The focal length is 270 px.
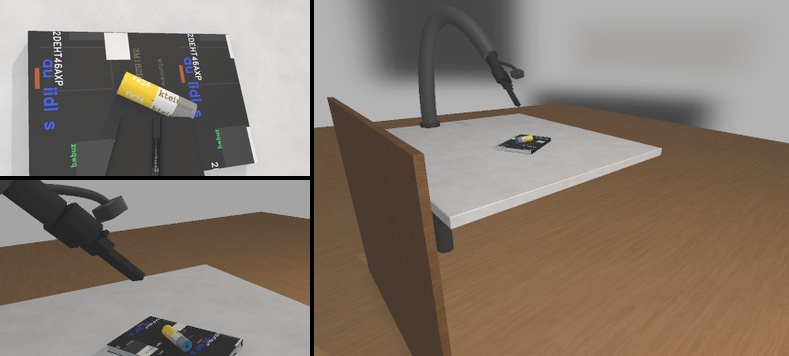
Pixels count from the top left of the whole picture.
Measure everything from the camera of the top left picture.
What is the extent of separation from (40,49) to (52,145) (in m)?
0.09

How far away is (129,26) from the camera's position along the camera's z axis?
282 millimetres

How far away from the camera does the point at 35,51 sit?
9.12 inches

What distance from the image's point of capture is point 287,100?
1.017ft

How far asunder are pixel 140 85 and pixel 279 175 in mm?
177

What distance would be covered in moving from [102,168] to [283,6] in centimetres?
30.9

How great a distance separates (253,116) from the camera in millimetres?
290

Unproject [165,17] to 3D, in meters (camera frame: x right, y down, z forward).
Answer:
(0.012, -0.078, 0.298)

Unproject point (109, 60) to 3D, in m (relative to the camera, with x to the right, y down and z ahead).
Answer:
(-0.042, -0.026, 0.248)

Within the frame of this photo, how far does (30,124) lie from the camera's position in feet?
0.70

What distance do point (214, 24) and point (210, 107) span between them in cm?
10.8

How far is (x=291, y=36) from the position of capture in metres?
0.34

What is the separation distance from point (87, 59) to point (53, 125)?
0.215ft

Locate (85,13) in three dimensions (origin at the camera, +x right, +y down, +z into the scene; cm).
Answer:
(-7.1, -7.6, 27.2)

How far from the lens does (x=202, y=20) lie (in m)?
0.31

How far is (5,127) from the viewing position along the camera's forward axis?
8.63 inches

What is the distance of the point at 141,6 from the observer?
0.29 m
